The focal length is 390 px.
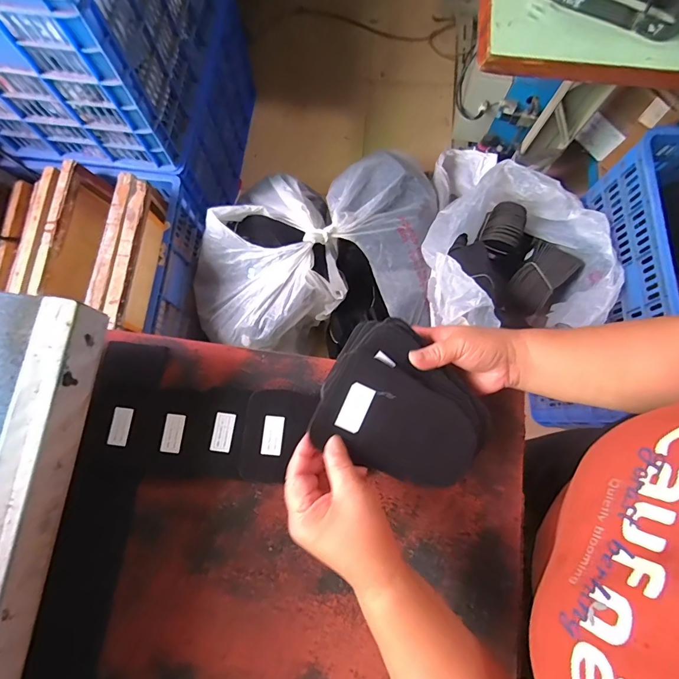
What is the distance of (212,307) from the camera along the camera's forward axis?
102.6 centimetres

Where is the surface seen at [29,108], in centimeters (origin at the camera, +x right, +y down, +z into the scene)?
(-63.6, -47.3, 80.2)

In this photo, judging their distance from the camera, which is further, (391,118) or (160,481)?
(391,118)

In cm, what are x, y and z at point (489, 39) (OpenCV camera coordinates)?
(24.7, -49.5, 64.6)

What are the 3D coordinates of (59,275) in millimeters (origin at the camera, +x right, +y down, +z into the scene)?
(-615, -141, 858)

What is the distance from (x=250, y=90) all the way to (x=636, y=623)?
1605 millimetres

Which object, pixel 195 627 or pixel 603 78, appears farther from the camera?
pixel 603 78

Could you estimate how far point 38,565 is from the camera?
1.079 ft

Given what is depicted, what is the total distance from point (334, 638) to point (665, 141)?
3.455ft

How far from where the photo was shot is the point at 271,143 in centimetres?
141.2

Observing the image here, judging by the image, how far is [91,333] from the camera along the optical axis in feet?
1.19

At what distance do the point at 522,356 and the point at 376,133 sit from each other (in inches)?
58.19

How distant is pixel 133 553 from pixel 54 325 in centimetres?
25.3

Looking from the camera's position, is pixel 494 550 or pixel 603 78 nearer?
pixel 494 550

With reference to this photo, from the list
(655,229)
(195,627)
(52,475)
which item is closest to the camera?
(52,475)

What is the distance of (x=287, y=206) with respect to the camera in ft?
3.35

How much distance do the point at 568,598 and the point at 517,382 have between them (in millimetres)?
188

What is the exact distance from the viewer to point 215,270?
1.01 meters

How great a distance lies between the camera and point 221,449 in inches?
16.73

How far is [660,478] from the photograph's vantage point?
24.5 cm

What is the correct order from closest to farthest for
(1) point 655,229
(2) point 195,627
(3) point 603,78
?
1. (2) point 195,627
2. (3) point 603,78
3. (1) point 655,229

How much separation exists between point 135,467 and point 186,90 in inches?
37.14

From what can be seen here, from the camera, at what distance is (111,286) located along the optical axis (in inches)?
31.66
